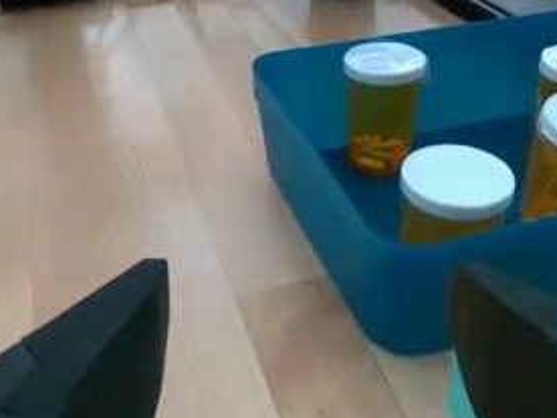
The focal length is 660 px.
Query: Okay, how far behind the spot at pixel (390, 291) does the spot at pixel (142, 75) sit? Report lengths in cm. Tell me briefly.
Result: 25.2 centimeters more distance.
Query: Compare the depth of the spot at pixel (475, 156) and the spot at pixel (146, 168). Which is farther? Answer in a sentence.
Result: The farther one is the spot at pixel (146, 168).
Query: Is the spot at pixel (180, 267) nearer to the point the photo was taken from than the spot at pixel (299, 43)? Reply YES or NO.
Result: YES
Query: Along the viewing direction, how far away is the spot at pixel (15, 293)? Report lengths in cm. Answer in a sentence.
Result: The spot at pixel (15, 293) sits about 30.4 centimeters away.
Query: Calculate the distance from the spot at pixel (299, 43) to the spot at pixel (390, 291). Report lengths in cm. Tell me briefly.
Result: Approximately 34.5 centimeters.
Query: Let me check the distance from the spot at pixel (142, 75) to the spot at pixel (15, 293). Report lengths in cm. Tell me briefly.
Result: Just about 24.6 centimeters.
